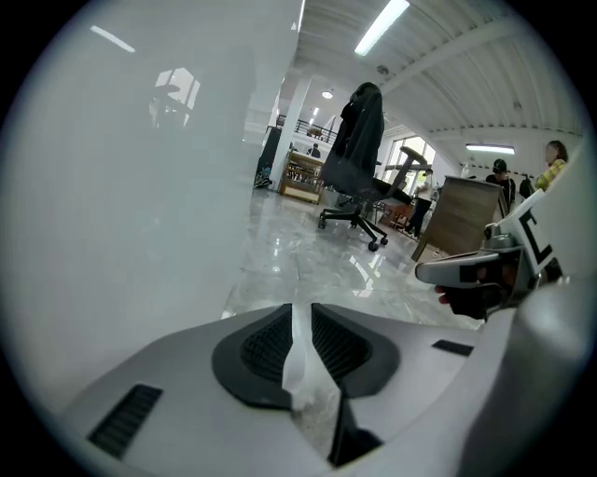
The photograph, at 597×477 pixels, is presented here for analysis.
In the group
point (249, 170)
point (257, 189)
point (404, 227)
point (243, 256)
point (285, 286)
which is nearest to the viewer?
point (249, 170)

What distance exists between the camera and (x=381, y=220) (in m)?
3.13

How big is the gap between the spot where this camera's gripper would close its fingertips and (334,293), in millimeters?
314

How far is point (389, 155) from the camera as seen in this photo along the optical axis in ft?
19.44

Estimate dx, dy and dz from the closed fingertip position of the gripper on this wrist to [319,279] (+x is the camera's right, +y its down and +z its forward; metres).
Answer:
(0.056, 0.079, 0.317)

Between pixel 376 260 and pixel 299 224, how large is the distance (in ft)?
1.67

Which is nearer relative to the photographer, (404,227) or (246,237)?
(246,237)

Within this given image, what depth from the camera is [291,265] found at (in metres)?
0.46

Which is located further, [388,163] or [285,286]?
[388,163]

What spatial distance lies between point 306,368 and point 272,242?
45.1cm

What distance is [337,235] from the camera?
37.31 inches

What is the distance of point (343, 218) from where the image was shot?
1.04 meters

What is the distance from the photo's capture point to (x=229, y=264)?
25.0 centimetres

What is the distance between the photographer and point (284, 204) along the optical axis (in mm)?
1443

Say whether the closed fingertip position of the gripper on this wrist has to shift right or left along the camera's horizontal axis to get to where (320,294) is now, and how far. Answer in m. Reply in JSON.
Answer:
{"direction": "right", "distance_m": 0.051}

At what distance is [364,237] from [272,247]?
0.88m

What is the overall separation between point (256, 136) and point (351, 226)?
1.30 meters

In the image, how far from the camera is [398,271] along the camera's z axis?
66.7 cm

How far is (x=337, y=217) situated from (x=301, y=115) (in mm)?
7729

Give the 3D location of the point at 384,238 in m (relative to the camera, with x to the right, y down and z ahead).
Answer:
(0.735, 0.012, 1.098)

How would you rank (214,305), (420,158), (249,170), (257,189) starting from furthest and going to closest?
(257,189) → (420,158) → (249,170) → (214,305)

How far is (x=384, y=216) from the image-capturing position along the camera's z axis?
121.32 inches

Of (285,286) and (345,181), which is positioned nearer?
(285,286)

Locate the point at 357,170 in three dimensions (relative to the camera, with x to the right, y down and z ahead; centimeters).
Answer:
(32.3, -37.2, 69.9)

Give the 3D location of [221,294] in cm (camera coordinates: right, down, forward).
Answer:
(-13.8, 10.3, 22.3)

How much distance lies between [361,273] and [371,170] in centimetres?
59.5

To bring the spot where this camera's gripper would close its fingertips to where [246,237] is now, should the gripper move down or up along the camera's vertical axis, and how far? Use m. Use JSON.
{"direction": "up", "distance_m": 0.055}
